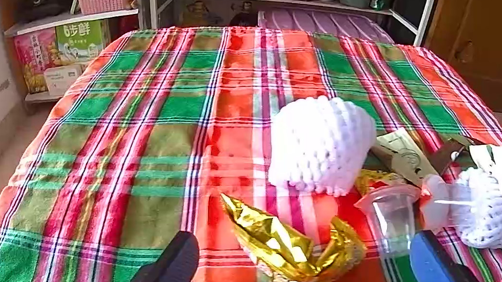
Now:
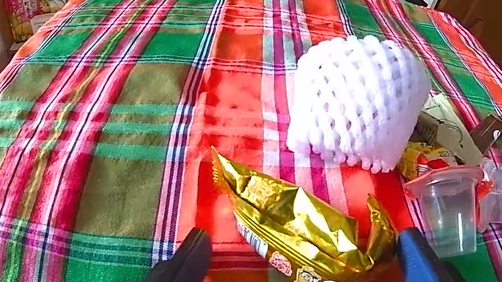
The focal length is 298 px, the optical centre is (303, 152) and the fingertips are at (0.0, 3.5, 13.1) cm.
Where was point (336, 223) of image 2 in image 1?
[297, 241]
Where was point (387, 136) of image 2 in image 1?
[339, 169]
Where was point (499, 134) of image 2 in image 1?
[457, 154]
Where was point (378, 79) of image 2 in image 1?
[328, 129]
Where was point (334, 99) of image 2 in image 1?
[298, 146]
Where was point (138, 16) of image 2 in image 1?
[151, 81]
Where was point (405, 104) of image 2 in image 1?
[352, 144]
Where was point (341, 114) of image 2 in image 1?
[303, 157]
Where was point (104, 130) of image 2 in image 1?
[136, 176]
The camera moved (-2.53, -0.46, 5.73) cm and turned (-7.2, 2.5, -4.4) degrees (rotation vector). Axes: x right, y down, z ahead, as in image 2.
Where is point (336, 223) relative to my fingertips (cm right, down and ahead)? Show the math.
Match in image 1: (297, 241)
Lens distortion: small
With the camera's turn undone = (297, 241) rotated by (7.2, -2.5, 4.4) degrees = (279, 200)
Disparity in x = 279 - 336 = -57 px
Pixels from centre = 279 - 303 = -24 px
Depth = (focal length * move right - pixels from centre * move ahead) / disparity = (298 * (-2.53) - (-24) * 5.73) / (-57) = (-753.94 - (-137.52)) / (-57) = -616.42 / (-57) = 10.8 cm
Right of the camera = (x - centre x) * depth / focal length = (336 - 303) * 10.8 / 298 = 1.2 cm
Down from the camera = (y - centre y) * depth / focal length = (223 - 152) * 10.8 / 298 = 2.6 cm
Offset = (right, down, depth) - fingertips = (1.2, 2.6, 10.8) - (0.0, 3.5, 13.1) = (1.2, -0.9, -2.3) cm
Between the fingers? maybe
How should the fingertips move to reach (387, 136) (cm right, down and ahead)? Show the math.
Match in image 1: (339, 169)
Lens distortion: small
With the camera's turn undone = (339, 169) rotated by (7.2, -2.5, 4.4) degrees = (326, 134)
Disparity in x = 326 - 387 = -61 px
Pixels from centre = 326 - 303 = 23 px
Depth = (focal length * move right - pixels from centre * move ahead) / disparity = (298 * (-2.53) - 23 * 5.73) / (-61) = (-753.94 - 131.79) / (-61) = -885.73 / (-61) = 14.5 cm
Right of the camera = (x - centre x) * depth / focal length = (387 - 303) * 14.5 / 298 = 4.1 cm
Down from the camera = (y - centre y) * depth / focal length = (136 - 152) * 14.5 / 298 = -0.8 cm
Offset = (right, down, depth) - fingertips = (4.1, -0.8, 14.5) - (0.0, 3.5, 13.1) = (4.1, -4.3, 1.4) cm
Between the fingers? no
